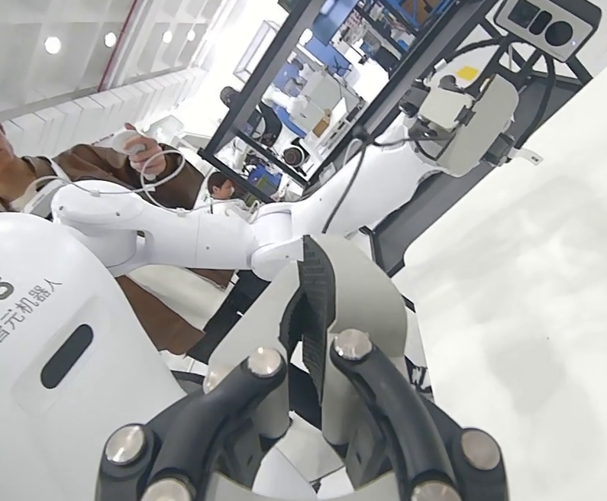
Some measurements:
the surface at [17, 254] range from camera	35.5 cm
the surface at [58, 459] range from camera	32.3 cm
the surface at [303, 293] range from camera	11.2 cm
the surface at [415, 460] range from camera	6.6 cm
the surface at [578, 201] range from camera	43.9 cm
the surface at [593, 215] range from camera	41.2 cm
